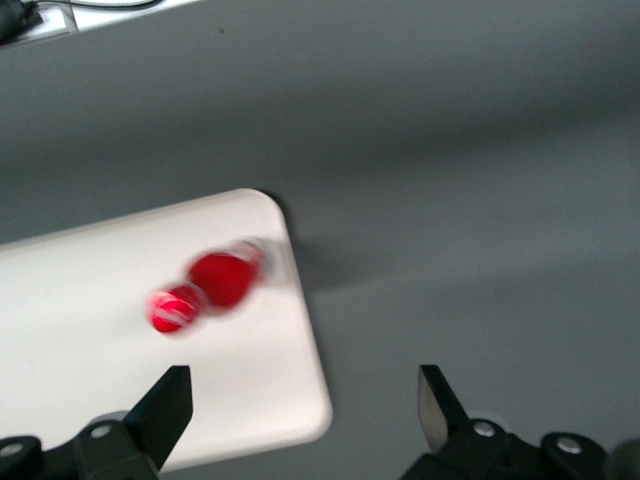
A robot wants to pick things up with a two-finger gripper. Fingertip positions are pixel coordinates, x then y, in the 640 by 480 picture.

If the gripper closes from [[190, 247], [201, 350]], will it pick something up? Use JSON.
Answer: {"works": true}

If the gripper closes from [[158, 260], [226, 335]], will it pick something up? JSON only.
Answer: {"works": true}

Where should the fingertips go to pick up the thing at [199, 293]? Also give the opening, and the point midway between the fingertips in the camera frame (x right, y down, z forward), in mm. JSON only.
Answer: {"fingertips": [[181, 259], [226, 322]], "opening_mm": 48, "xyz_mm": [-76, 32, 241]}

